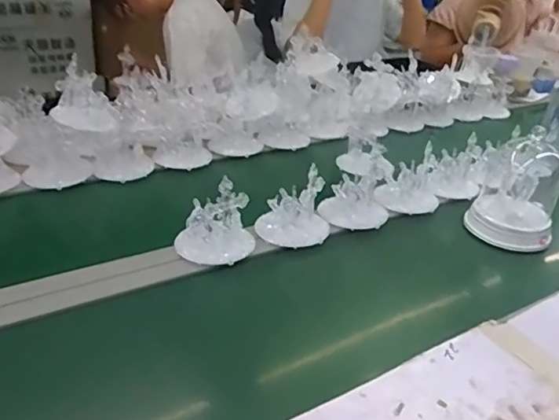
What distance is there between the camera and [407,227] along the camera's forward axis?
0.984m

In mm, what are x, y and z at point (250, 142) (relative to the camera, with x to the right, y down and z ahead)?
(-68, -160, 1233)

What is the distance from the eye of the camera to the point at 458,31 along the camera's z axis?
1.917m

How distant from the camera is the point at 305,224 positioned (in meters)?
0.876

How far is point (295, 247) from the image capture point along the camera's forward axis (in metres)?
0.871

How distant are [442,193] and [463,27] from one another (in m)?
1.087

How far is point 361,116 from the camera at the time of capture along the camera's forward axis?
4.451 feet

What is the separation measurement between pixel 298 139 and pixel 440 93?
0.480m

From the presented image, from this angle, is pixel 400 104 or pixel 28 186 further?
pixel 400 104

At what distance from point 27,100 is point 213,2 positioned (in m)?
0.603

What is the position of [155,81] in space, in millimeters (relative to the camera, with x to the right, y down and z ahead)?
(-287, -296, 1190)

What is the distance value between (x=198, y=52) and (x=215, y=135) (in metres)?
0.466

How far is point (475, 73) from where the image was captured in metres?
1.570

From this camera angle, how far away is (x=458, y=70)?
5.061ft

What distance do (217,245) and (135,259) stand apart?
0.128m

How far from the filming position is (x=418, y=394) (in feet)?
2.035

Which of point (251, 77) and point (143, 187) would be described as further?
point (251, 77)

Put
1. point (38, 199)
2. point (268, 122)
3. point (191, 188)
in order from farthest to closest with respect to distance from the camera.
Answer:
point (268, 122) → point (191, 188) → point (38, 199)

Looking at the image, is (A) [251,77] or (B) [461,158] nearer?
(B) [461,158]

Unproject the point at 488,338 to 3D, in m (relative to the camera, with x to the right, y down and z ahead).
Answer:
(0.285, 0.175, 0.703)

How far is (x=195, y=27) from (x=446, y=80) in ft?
2.447

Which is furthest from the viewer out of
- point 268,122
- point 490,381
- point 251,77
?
point 251,77

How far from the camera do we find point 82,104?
103.0 centimetres
